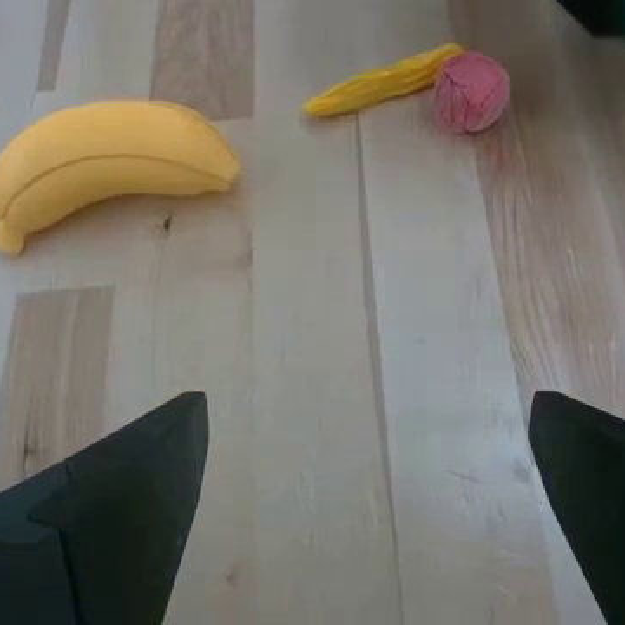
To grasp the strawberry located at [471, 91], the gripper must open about 3 centimetres.
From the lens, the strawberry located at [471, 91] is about 21 centimetres away.
